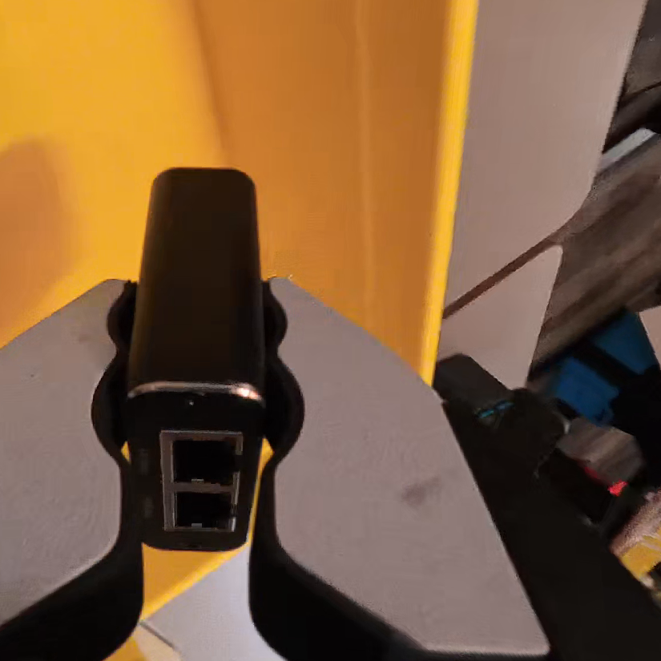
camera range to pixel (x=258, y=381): 9.5 cm
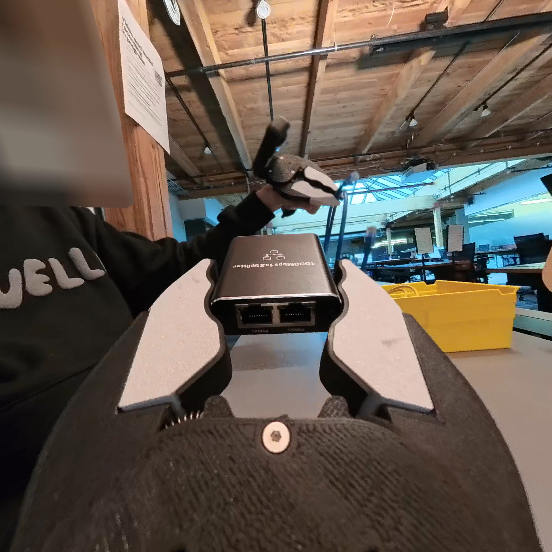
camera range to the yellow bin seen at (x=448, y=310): 37.7 cm
